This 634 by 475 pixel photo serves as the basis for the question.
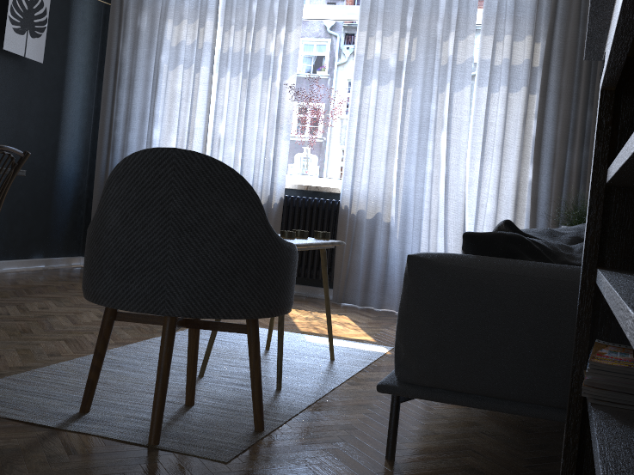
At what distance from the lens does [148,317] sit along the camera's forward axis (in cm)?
234

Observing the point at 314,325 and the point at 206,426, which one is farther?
the point at 314,325

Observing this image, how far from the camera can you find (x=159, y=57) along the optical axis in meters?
5.96

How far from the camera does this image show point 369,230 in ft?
17.7

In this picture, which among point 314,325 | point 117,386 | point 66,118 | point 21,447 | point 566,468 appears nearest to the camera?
point 566,468

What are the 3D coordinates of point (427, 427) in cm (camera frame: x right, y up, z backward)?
(37, -63, -252)

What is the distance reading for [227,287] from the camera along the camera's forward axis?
2126 millimetres

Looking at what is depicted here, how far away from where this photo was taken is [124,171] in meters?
2.09

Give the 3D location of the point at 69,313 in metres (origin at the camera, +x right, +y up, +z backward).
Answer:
(-1.29, -0.40, -4.07)

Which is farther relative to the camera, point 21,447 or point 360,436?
point 360,436

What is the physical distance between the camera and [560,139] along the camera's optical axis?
5.00m

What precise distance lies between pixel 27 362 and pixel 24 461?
3.57ft

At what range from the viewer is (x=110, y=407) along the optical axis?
2.43 metres

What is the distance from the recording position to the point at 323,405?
268 cm

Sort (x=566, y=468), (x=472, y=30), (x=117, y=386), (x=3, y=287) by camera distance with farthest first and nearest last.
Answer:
(x=472, y=30)
(x=3, y=287)
(x=117, y=386)
(x=566, y=468)

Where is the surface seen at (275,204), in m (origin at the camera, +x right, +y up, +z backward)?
(-0.30, 0.24, -5.65)

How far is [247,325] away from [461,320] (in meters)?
0.66

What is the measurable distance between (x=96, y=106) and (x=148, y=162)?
460 cm

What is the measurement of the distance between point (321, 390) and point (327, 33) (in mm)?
3754

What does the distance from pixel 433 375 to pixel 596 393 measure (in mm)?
657

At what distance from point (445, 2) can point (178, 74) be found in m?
2.13

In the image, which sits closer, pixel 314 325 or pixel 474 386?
pixel 474 386

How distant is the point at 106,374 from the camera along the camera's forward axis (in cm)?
284
